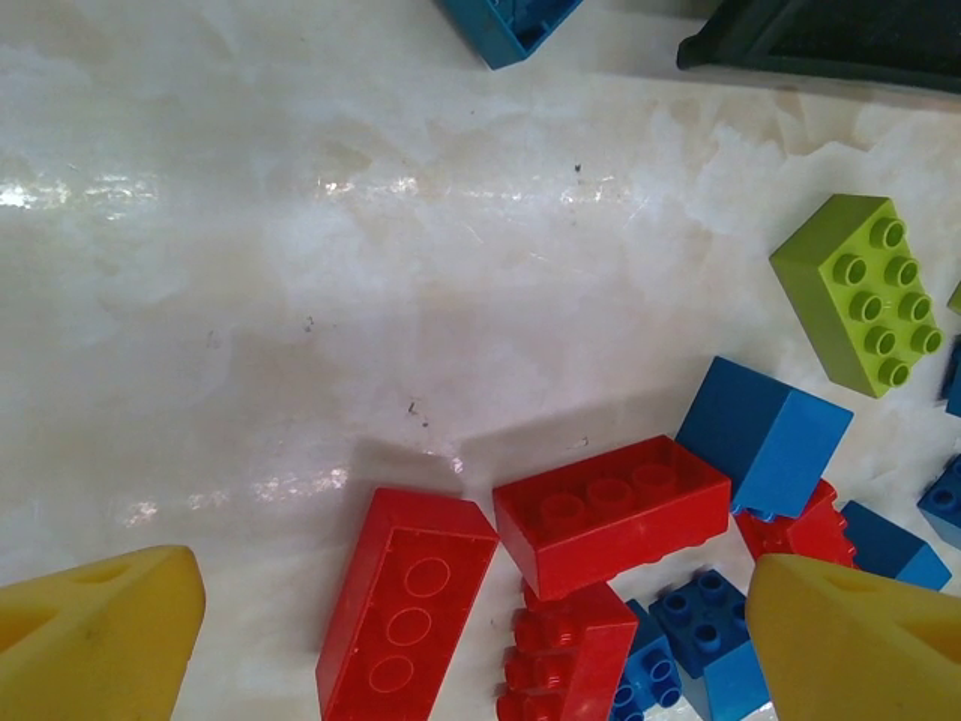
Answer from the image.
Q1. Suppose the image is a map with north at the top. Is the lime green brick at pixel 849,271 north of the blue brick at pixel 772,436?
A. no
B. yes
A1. B

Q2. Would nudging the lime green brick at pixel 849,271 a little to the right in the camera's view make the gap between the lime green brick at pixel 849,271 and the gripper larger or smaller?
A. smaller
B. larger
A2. B

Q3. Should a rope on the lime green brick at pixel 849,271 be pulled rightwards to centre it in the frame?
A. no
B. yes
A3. A

